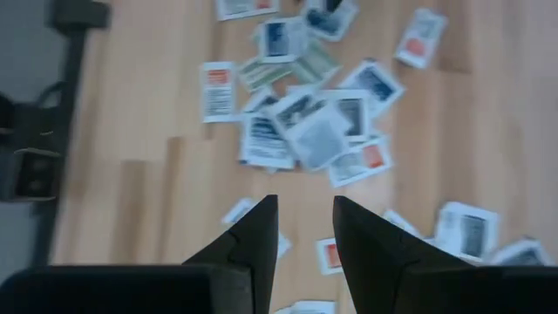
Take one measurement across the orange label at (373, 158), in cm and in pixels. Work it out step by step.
Real span ≈ 2.0 cm
Edge pixels: (369, 146), (376, 166)
Apparent span = √((376 − 369)² + (166 − 146)²) = 21 px
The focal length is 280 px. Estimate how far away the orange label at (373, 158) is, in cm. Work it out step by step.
Distance from the camera = focal length × real span / apparent span = 280 × 2.0 / 21 = 26.7 cm
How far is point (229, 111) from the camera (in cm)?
28.3
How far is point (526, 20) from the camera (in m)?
0.291
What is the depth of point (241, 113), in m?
0.281
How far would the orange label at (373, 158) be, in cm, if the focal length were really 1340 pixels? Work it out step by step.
Distance from the camera = focal length × real span / apparent span = 1340 × 2.0 / 21 = 127.6 cm
